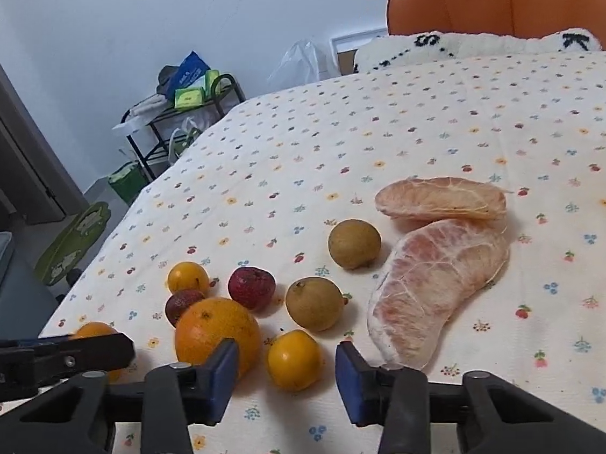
(1) Moving the center of a region of interest from the kiwi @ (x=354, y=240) over to the small orange fruit @ (x=210, y=321), is the horizontal move to the left or right?
Solution: left
(2) Picture this frame reflected across its horizontal center line. On which side of the small orange fruit @ (x=210, y=321), right or left, does the kiwi land?
Solution: right
(3) With a gradient filter shading the upper part of the frame, which of the small orange fruit @ (x=210, y=321) or the kiwi receives heavier shading?
Solution: the kiwi
